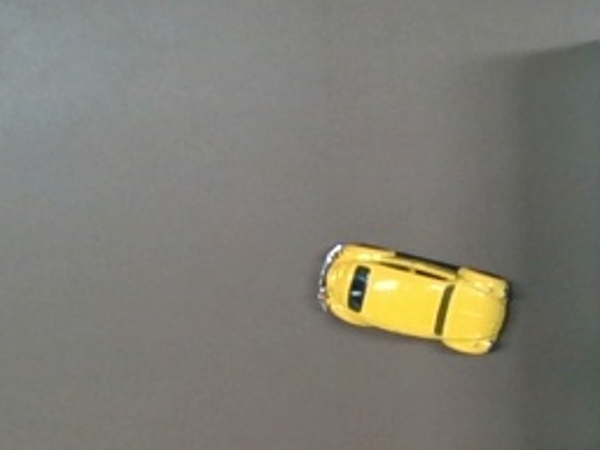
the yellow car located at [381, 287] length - 4 in
